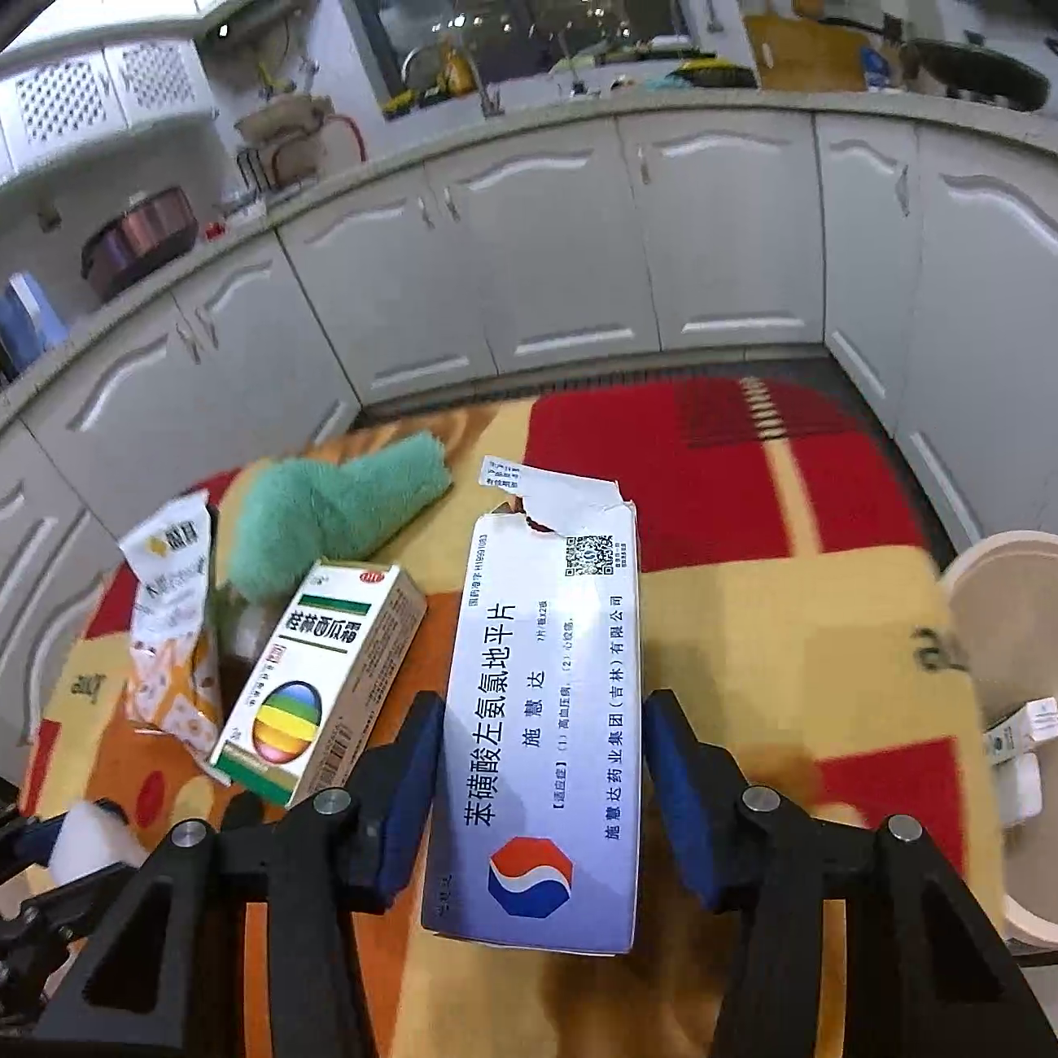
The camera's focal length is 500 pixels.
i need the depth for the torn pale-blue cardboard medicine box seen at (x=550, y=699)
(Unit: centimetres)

~10.9cm

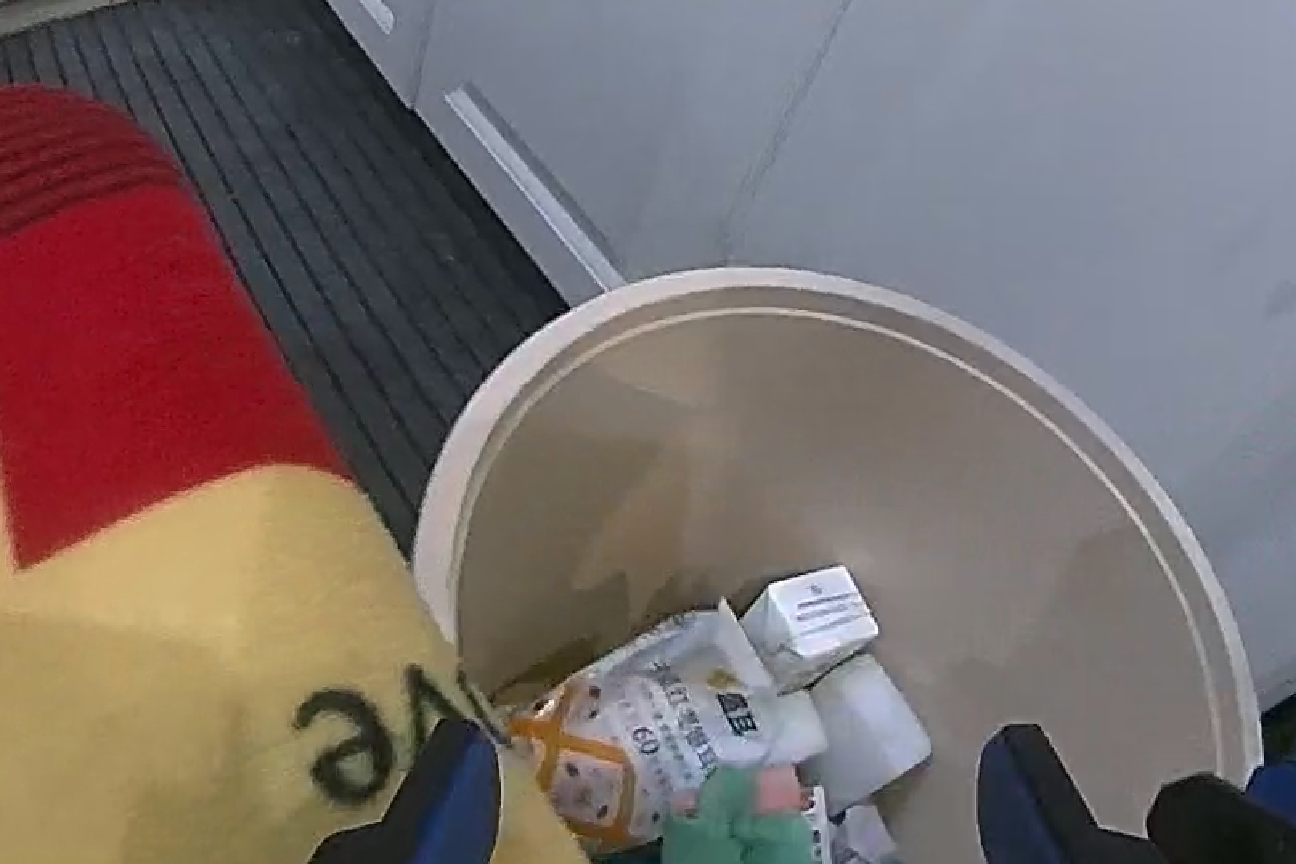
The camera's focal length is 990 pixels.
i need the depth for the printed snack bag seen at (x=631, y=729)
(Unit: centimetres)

~39.0cm

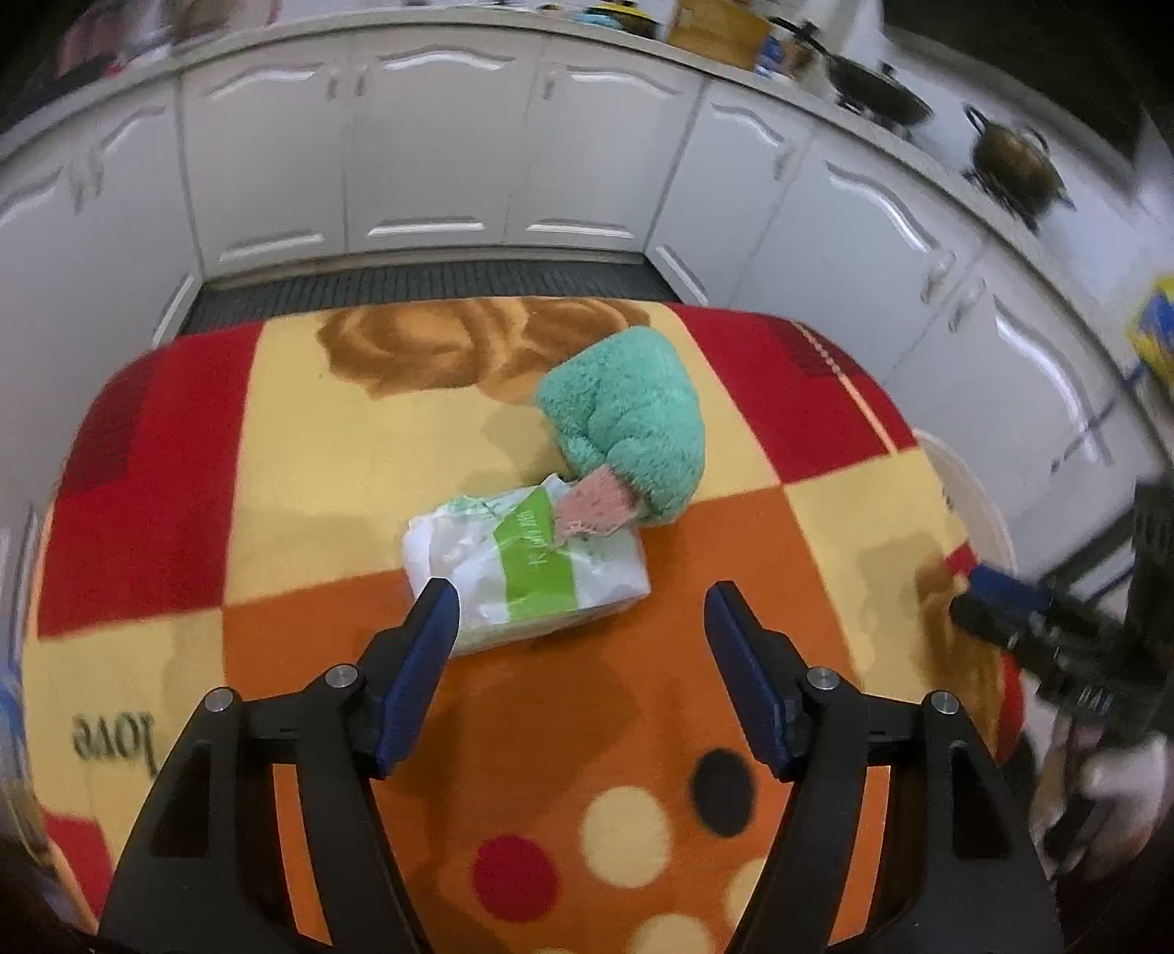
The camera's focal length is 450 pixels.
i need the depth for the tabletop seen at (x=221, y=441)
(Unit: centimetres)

~16.0cm

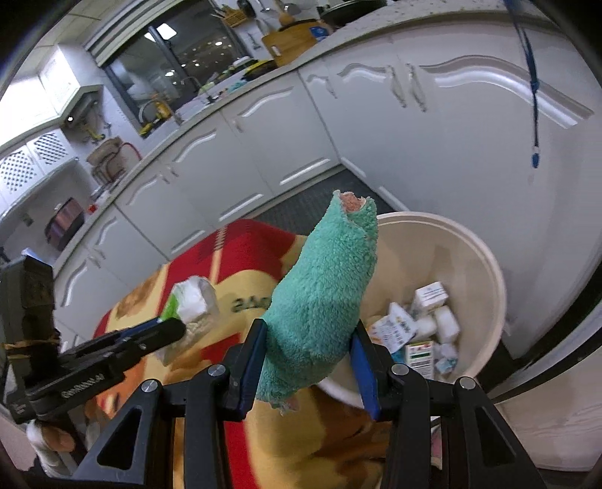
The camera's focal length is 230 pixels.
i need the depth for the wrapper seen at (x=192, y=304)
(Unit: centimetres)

~16.2cm

